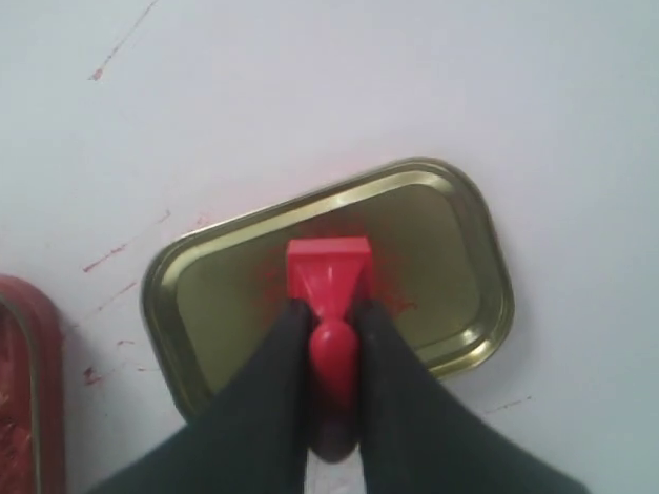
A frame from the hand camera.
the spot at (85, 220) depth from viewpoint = 19.4 centimetres
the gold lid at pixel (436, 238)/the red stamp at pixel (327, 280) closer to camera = the red stamp
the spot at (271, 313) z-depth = 19.9 centimetres
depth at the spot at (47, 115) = 18.9 centimetres
